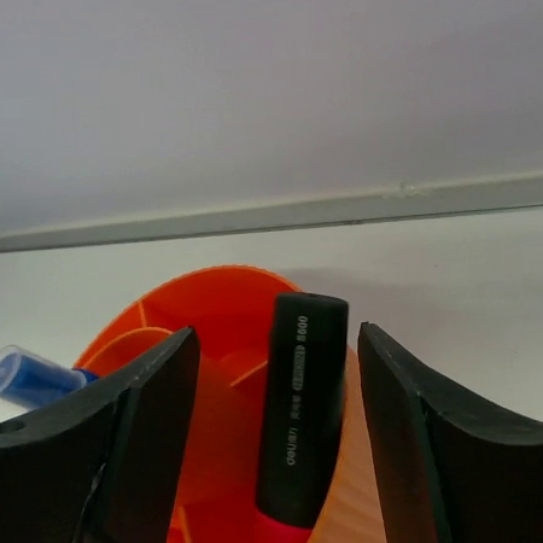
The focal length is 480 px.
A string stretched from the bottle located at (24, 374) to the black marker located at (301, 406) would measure 83 millimeters.
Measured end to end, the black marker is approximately 72 millimeters.
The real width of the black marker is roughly 25 millimeters.
